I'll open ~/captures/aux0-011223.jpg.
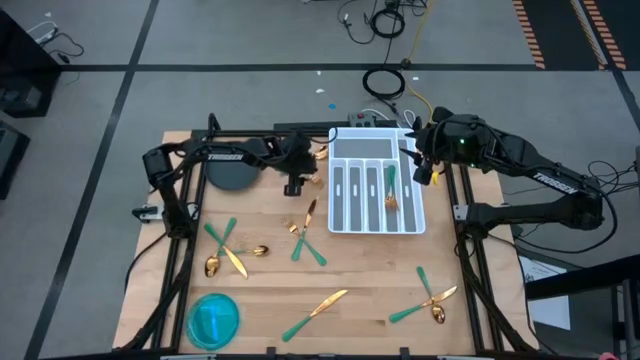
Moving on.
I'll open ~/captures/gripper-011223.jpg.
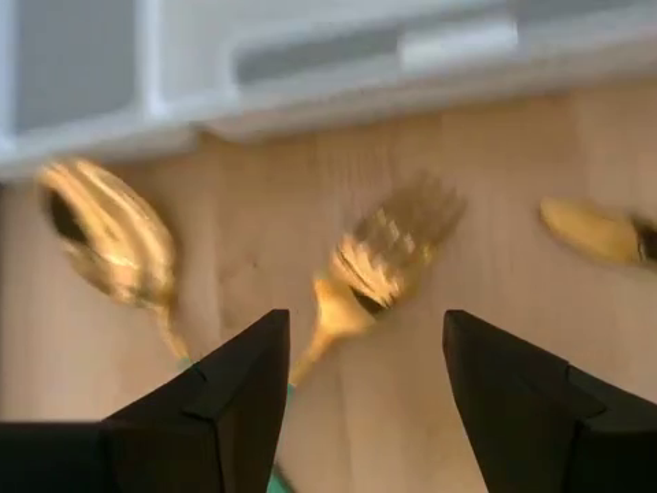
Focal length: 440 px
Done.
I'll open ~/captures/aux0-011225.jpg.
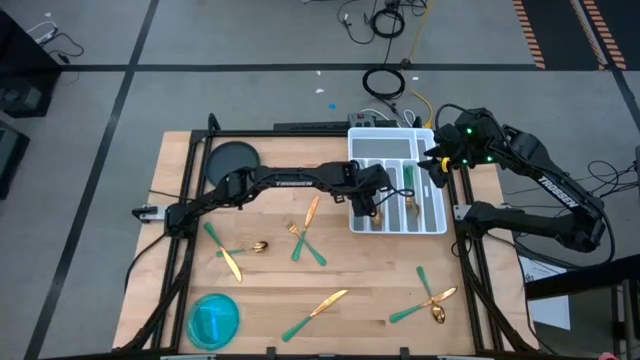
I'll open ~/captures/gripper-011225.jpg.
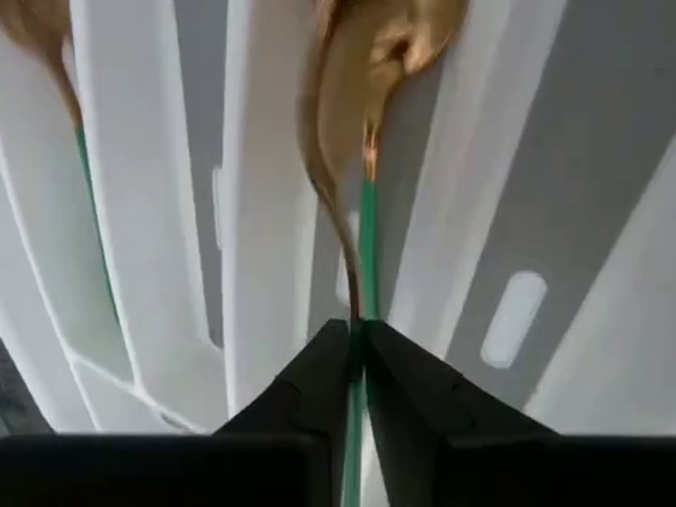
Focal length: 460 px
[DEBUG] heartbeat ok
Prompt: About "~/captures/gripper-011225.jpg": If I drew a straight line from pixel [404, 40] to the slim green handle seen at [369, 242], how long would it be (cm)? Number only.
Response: 6.7

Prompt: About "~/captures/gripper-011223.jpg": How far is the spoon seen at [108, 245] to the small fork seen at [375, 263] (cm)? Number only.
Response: 10.3

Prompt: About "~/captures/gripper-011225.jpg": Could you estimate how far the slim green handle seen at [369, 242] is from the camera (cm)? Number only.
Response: 16.1

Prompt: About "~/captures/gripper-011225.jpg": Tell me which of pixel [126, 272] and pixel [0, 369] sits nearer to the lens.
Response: pixel [126, 272]

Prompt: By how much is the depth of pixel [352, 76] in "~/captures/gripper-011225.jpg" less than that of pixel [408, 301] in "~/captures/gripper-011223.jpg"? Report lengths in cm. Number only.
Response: 4.0

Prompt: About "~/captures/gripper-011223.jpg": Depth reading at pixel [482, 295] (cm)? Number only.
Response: 15.6

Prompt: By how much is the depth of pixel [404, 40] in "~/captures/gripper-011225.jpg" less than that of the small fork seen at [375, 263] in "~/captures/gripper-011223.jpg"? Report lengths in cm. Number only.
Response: 3.0

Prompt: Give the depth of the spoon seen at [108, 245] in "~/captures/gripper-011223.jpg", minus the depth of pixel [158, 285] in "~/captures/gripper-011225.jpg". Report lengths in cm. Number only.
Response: -3.6

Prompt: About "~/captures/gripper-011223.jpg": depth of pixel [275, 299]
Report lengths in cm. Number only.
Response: 17.3

